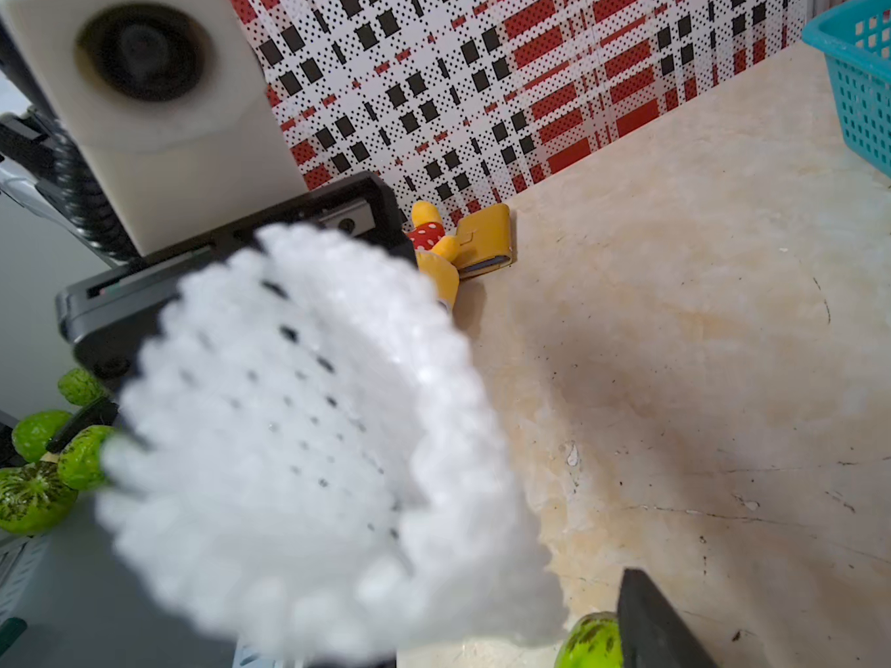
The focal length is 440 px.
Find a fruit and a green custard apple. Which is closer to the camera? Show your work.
Fruit: at (35, 430), depth ≈ 64.4 cm
Green custard apple: at (31, 498), depth ≈ 52.4 cm
Compare the depths: 52.4 < 64.4
Closer to the camera: green custard apple
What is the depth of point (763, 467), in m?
0.28
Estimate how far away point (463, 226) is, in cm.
58.9
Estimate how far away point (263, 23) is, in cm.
51.8
